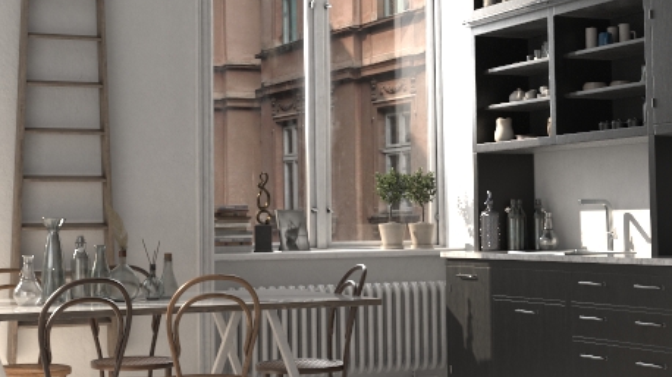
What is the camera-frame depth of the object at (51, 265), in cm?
600.7
